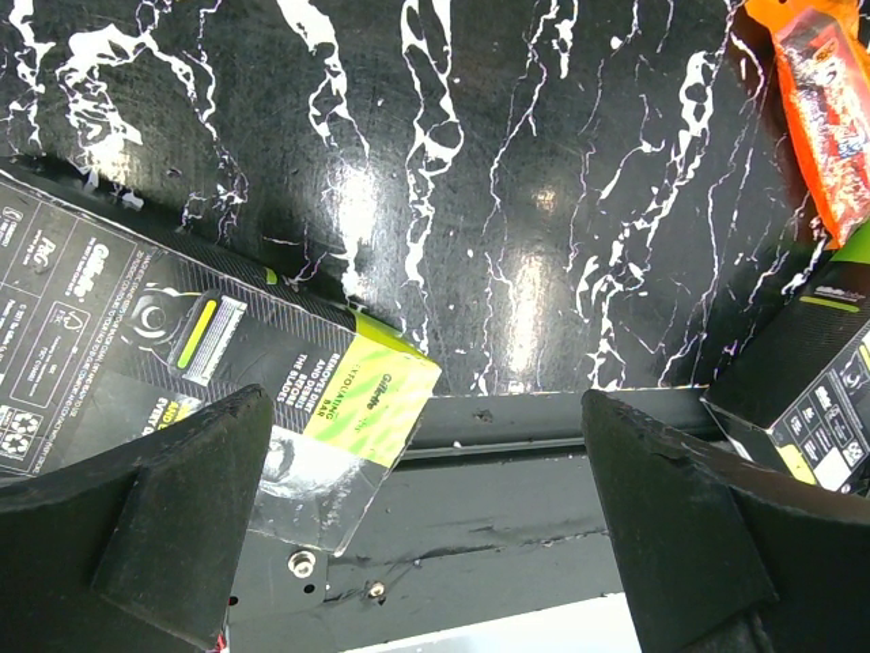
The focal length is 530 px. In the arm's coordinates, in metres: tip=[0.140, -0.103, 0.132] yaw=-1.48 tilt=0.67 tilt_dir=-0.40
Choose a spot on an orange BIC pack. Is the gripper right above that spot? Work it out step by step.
Orange BIC pack: pixel (823, 64)
Where the gripper would land: (366, 327)
Offset right in the picture: about 0.267 m
Offset up in the picture: about 0.124 m
Picture right, in the arm's axes = (cos(yaw), sin(yaw)) = (cos(-1.48), sin(-1.48)) = (0.091, -0.996)
Picture up, in the arm's axes = (-sin(yaw), cos(yaw)) = (0.996, 0.091)
Move = offset right * picture right + offset up * picture up = 0.267 * (0.091, -0.996) + 0.124 * (0.996, 0.091) = (0.148, -0.255) m
Goal = tip + move = (0.140, -0.103) + (0.148, -0.255) = (0.288, -0.358) m
Distance to move = sqrt(0.148^2 + (-0.255)^2) = 0.295 m
Lined up (within 0.02 m)? 0.295 >= 0.02, so no
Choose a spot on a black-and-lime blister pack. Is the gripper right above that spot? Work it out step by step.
Black-and-lime blister pack: pixel (133, 323)
Where the gripper would land: (366, 327)
Offset right in the picture: about -0.083 m
Offset up in the picture: about 0.011 m
Picture right, in the arm's axes = (cos(yaw), sin(yaw)) = (cos(-1.48), sin(-1.48)) = (0.091, -0.996)
Picture up, in the arm's axes = (-sin(yaw), cos(yaw)) = (0.996, 0.091)
Move = offset right * picture right + offset up * picture up = -0.083 * (0.091, -0.996) + 0.011 * (0.996, 0.091) = (0.003, 0.084) m
Goal = tip + move = (0.140, -0.103) + (0.003, 0.084) = (0.143, -0.019) m
Distance to move = sqrt(0.003^2 + 0.084^2) = 0.084 m
Lined up (within 0.02 m)? 0.084 >= 0.02, so no
